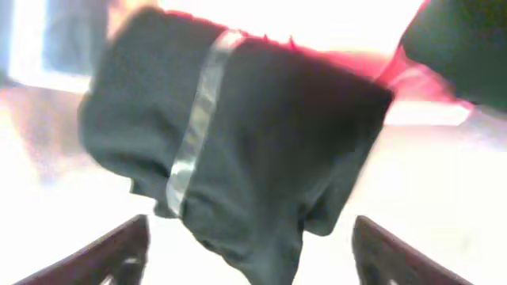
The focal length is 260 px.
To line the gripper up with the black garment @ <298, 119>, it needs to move 0.025 m right.
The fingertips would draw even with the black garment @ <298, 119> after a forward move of 0.057 m.
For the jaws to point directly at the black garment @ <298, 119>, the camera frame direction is up.
